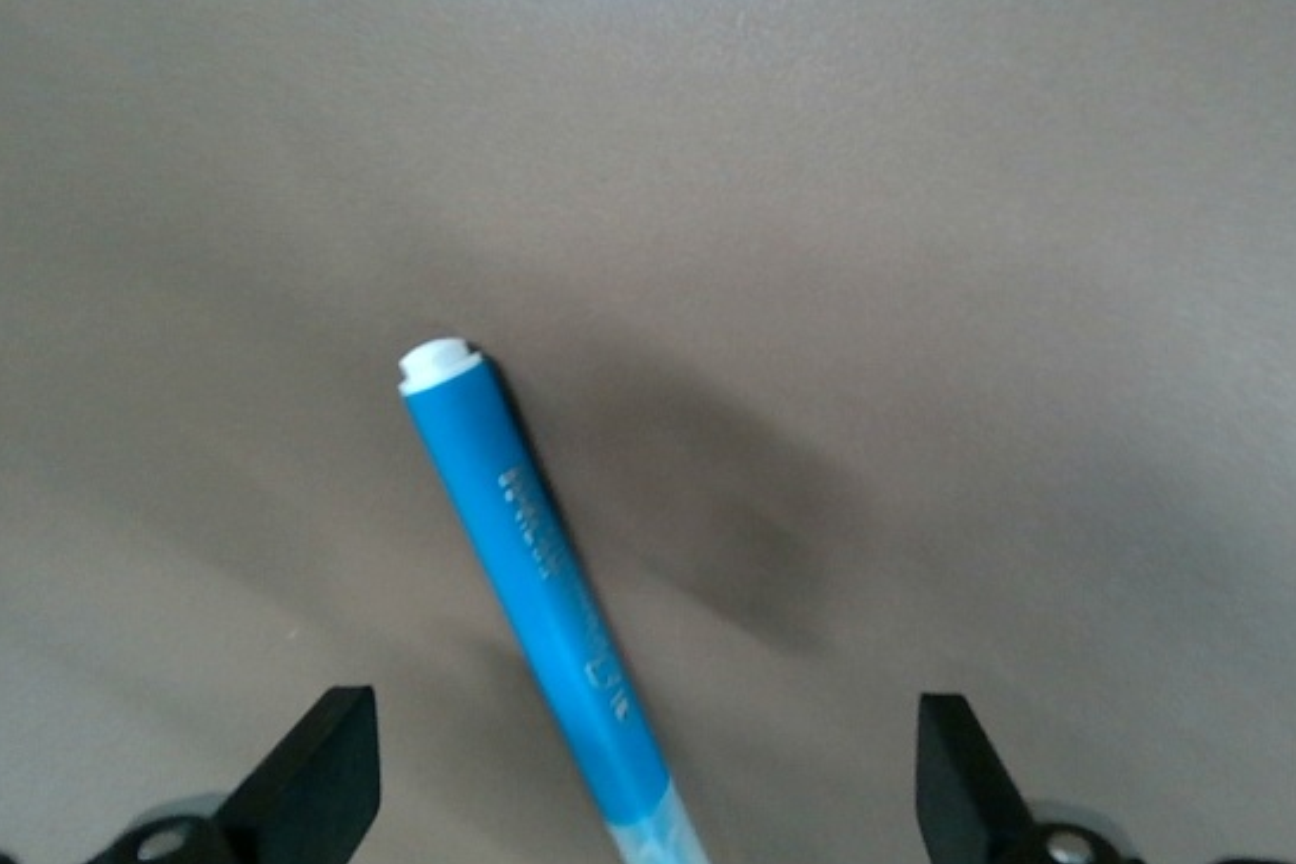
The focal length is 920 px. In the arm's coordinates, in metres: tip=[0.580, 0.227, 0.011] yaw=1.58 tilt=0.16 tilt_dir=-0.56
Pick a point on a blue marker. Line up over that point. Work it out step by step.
Blue marker: at (452, 388)
Where the gripper would land: (664, 683)
Error right in the image ≈ -0.031 m
Error up in the image ≈ 0.061 m
Image right, in the arm's axes = (cos(yaw), sin(yaw)) = (cos(1.58), sin(1.58)) = (-0.009, 1.000)
Image up, in the arm's axes = (-sin(yaw), cos(yaw)) = (-1.000, -0.009)
Move = error right * image right + error up * image up = -0.031 * (-0.009, 1.000) + 0.061 * (-1.000, -0.009) = (-0.061, -0.032) m
Target = tip + move = (0.580, 0.227) + (-0.061, -0.032) = (0.519, 0.195) m
Length of the move = sqrt((-0.061)^2 + (-0.032)^2) = 0.069 m
Already lined up (within 0.02 m)? 0.069 >= 0.02, so no
